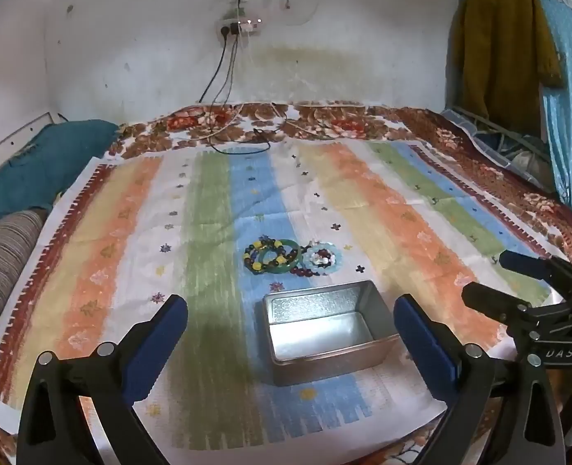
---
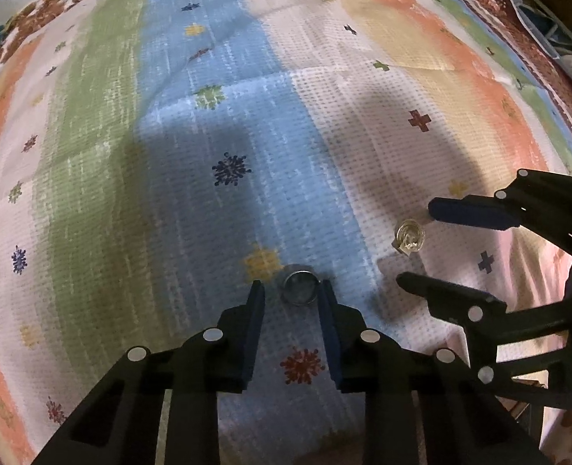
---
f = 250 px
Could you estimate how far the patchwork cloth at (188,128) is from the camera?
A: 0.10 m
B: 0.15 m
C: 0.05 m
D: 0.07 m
B
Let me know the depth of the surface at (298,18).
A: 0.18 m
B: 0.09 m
A
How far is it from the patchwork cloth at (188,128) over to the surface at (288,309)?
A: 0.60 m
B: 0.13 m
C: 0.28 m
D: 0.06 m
B
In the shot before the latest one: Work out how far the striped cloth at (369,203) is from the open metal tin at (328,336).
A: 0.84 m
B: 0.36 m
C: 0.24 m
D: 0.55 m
B
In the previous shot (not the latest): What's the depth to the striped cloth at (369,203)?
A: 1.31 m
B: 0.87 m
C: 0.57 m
C
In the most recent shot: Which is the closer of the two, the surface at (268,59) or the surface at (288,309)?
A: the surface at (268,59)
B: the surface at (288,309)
B
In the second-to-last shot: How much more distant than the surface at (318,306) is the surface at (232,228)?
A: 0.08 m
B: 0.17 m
B
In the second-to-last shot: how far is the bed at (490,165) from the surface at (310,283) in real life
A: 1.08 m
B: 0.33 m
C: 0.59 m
A
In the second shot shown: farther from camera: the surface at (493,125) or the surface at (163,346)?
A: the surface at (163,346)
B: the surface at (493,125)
B
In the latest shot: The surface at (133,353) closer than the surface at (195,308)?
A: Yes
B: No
A
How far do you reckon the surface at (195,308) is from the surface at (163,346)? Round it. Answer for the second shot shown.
0.03 m
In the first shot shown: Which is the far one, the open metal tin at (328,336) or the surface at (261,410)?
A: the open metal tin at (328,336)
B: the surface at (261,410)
A
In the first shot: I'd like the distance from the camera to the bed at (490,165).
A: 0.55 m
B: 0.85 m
B
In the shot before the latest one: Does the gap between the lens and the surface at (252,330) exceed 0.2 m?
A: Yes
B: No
A
